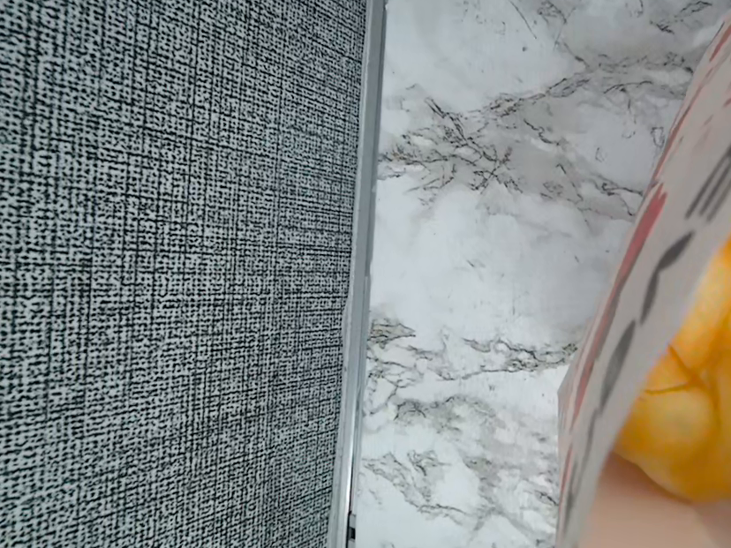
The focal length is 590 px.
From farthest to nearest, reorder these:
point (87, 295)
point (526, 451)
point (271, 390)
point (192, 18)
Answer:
point (271, 390) → point (192, 18) → point (87, 295) → point (526, 451)

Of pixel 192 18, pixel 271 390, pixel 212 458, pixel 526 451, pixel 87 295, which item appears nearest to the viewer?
pixel 526 451

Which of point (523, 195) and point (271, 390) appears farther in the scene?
point (271, 390)

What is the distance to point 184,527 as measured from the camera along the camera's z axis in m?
0.43

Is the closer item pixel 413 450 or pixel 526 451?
pixel 526 451

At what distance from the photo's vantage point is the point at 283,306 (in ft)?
1.55

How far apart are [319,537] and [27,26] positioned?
379 millimetres

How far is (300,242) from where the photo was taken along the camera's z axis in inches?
18.91

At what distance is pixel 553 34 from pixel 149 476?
35.2 centimetres

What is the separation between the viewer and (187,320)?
0.42 metres

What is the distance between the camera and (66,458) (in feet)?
1.24

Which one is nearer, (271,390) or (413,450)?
(413,450)

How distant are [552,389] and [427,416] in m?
0.09

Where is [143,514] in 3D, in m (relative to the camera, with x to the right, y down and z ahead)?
(-0.124, 0.136, 0.411)

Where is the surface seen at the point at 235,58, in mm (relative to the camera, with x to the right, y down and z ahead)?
(-77, -132, 430)

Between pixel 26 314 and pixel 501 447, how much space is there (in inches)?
10.25

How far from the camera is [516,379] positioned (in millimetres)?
360

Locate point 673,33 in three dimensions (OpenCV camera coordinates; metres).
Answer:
(0.171, -0.127, 0.298)

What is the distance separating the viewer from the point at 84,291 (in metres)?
0.38

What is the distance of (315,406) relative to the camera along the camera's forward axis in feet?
1.65

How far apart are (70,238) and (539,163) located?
0.846 feet

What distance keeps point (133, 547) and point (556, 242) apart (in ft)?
1.00

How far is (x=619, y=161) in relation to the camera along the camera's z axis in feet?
1.04
